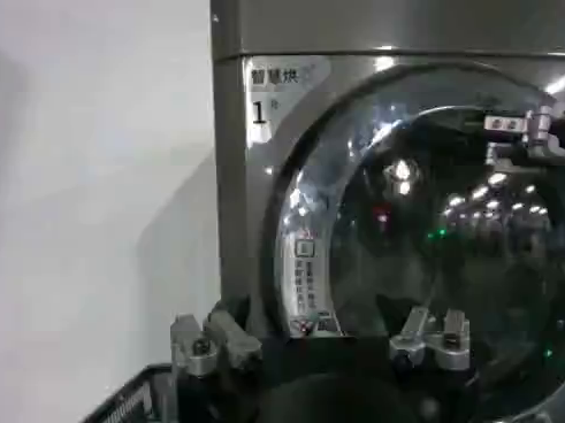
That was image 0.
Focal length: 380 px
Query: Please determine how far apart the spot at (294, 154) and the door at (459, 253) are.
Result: From the spot at (294, 154) to the door at (459, 253) it is 11.6 in.
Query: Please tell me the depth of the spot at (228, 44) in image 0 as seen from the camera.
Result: The distance between the lens and the spot at (228, 44) in image 0 is 21.4 in.
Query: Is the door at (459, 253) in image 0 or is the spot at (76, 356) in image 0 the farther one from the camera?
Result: Out of the door at (459, 253) in image 0 and the spot at (76, 356) in image 0, the one further from the camera is the spot at (76, 356) in image 0.
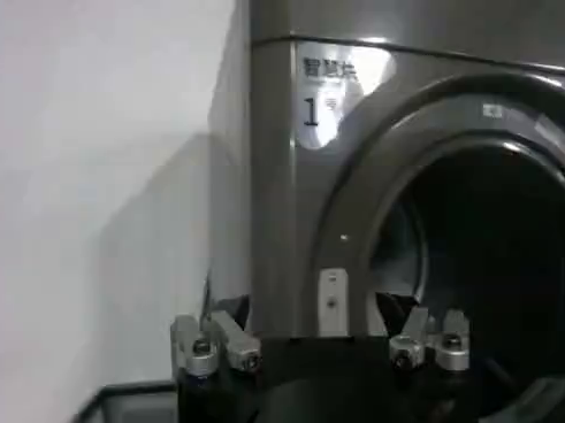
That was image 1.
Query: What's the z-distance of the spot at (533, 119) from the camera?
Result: The spot at (533, 119) has a depth from the camera of 20.3 in.
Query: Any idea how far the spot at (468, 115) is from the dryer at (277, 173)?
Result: The segment joining the spot at (468, 115) and the dryer at (277, 173) has a length of 10.7 in.
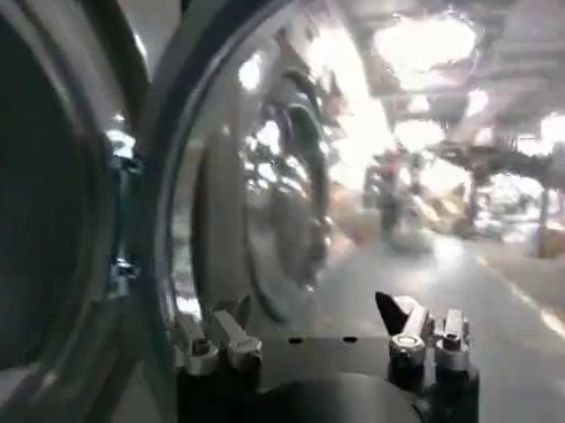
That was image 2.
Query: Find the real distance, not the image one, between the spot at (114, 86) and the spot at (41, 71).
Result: The vector from the spot at (114, 86) to the spot at (41, 71) has a length of 2.5 in.
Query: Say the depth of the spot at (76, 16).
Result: In camera coordinates, the spot at (76, 16) has a depth of 13.6 in.
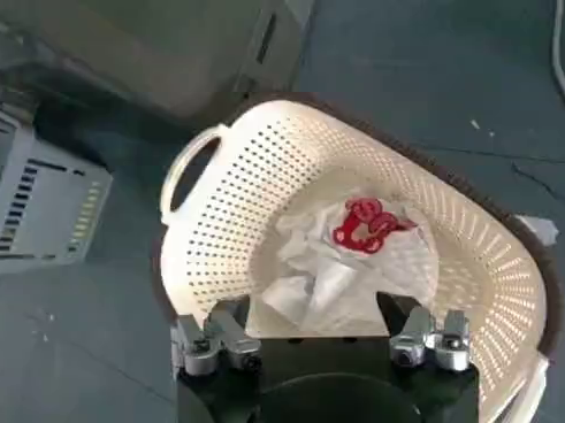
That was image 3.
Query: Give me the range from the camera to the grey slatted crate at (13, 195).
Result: The estimated depth of the grey slatted crate at (13, 195) from the camera is 29.8 in.
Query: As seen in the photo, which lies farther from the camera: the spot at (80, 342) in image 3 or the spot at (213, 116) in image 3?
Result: Looking at the spot at (80, 342) in image 3 and the spot at (213, 116) in image 3, the one further back is the spot at (80, 342) in image 3.
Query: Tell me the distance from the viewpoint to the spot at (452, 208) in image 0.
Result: The distance from the camera to the spot at (452, 208) in image 0 is 22.5 in.
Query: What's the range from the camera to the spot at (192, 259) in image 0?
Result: Looking through the camera, the spot at (192, 259) in image 0 is about 48.1 in away.
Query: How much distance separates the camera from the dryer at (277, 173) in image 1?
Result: Looking through the camera, the dryer at (277, 173) in image 1 is about 16.6 in away.
